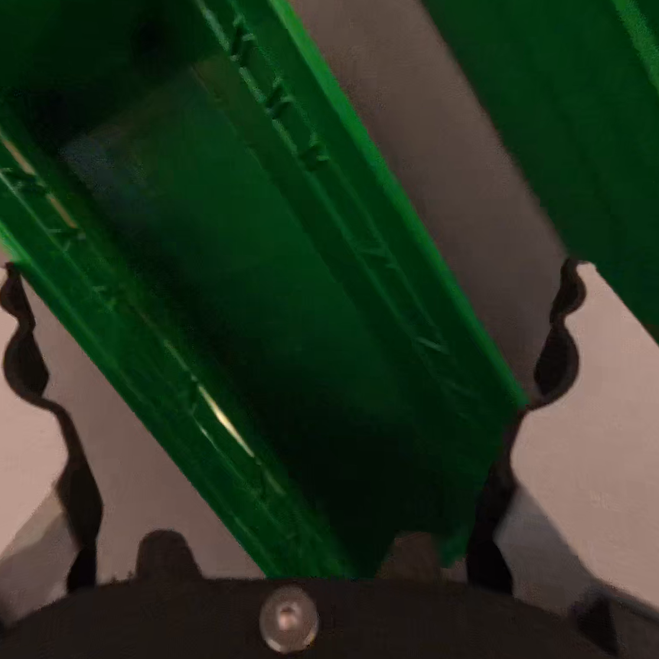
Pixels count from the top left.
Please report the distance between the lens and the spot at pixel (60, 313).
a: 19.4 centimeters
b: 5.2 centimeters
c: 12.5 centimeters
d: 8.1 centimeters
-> c
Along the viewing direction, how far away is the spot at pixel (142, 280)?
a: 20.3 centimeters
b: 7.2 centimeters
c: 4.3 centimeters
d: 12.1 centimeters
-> a
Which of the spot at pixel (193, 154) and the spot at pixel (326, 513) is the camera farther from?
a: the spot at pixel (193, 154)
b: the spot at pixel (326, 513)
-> b
